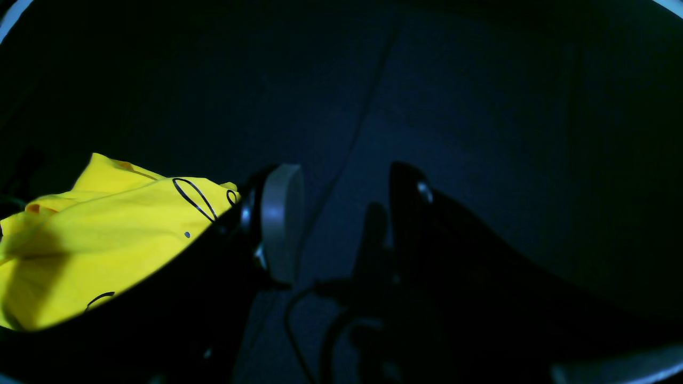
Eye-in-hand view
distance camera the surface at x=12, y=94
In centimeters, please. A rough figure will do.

Relative to the camera, the surface at x=12, y=94 sits at a depth of 37 cm.

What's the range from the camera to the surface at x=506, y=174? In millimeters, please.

From where the picture was taken, the surface at x=506, y=174 is about 309 mm away.

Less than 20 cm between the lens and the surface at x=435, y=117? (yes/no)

No.

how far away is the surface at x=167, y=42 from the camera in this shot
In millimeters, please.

The range from the camera to the surface at x=167, y=42 is 389 mm.

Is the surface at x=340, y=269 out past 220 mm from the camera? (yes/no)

Yes.

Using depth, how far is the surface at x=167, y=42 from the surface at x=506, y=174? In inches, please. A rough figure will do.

The direct distance between the surface at x=167, y=42 and the surface at x=506, y=174 works out to 18 in.

